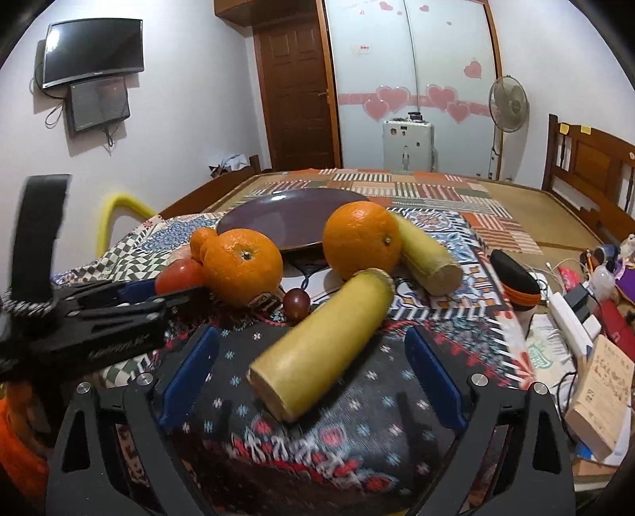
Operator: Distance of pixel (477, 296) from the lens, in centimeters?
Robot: Around 17.1 cm
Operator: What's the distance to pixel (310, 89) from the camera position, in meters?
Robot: Around 2.184 m
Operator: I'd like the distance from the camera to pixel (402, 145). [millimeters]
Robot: Around 1511 mm
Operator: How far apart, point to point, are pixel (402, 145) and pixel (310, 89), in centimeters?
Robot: Around 140.6 cm
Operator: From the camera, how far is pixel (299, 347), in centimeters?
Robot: Around 11.3 cm
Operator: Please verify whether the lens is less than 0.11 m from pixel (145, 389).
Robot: Yes
